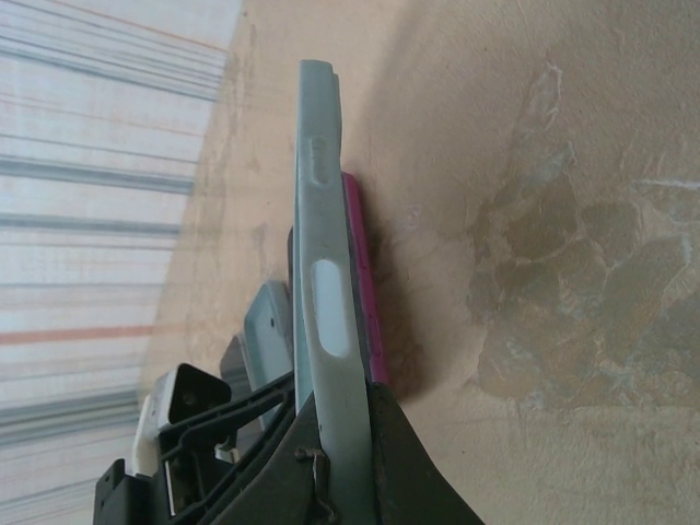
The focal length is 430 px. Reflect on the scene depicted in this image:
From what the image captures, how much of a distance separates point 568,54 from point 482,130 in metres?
0.037

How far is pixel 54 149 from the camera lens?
437 mm

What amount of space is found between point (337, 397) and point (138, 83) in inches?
17.29

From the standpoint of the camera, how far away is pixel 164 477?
0.188 metres

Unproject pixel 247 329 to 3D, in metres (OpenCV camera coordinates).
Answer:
(-0.080, 0.056, 0.348)

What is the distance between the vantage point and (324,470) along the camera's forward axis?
64mm

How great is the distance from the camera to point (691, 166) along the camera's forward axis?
0.354ft

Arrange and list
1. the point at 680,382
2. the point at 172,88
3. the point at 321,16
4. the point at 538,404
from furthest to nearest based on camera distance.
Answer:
the point at 172,88, the point at 321,16, the point at 538,404, the point at 680,382

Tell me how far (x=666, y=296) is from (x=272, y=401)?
0.167 meters

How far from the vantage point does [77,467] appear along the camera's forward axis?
0.841 m

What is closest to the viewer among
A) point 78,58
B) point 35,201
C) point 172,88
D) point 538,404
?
point 538,404

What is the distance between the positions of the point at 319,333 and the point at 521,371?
3.92 inches

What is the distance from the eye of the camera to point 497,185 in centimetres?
15.7

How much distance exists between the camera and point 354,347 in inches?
3.02

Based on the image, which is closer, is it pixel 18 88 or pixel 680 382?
pixel 680 382

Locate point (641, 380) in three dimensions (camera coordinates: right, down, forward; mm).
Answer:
(81, 33, 117)

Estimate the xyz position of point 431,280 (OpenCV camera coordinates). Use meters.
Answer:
(0.036, 0.009, 0.185)

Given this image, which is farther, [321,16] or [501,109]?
[321,16]

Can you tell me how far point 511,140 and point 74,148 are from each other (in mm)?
455

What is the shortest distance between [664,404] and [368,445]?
0.092 metres

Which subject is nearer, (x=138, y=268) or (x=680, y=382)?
(x=680, y=382)

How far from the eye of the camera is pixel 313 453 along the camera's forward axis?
0.065 m

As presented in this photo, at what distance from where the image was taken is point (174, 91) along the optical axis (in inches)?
16.92
